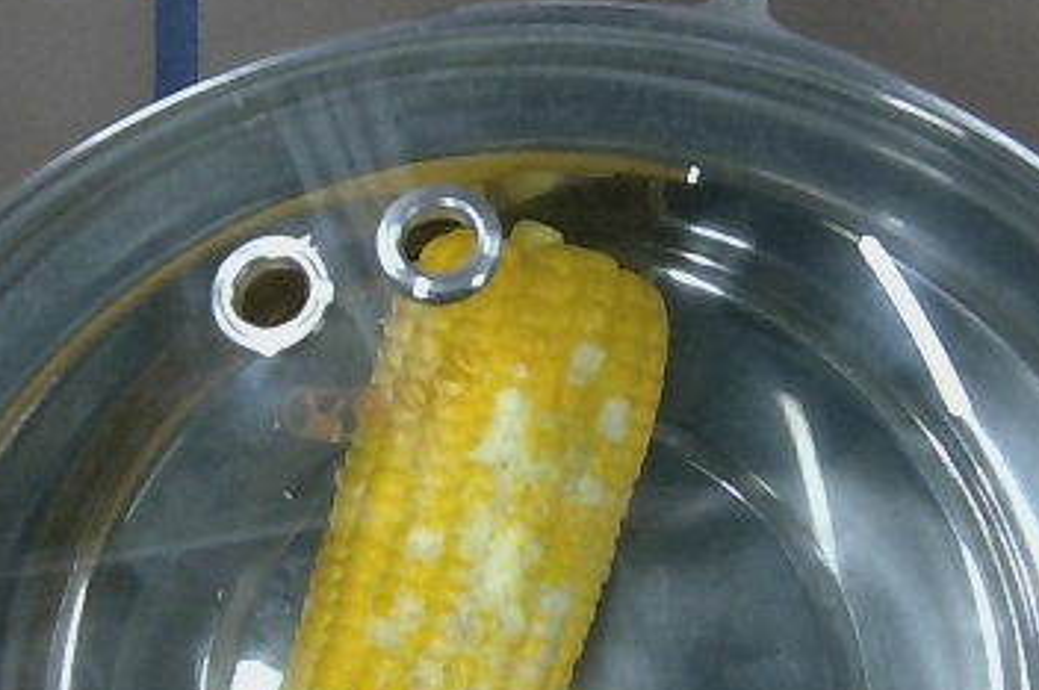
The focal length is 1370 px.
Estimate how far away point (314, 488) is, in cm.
26.9
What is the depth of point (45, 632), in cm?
24.7
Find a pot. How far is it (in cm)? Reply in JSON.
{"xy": [987, 544], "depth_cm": 24.4}
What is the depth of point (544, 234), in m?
0.228
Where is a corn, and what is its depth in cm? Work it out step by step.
Pixel: (509, 402)
Endpoints: (335, 504), (600, 586)
Span in the image = √((600 − 335)² + (586 − 504)²) = 277 px
True span ≈ 4.8 cm
Depth = focal length × true span ÷ span in the image = 1370 × 4.8 ÷ 277 = 23.7 cm
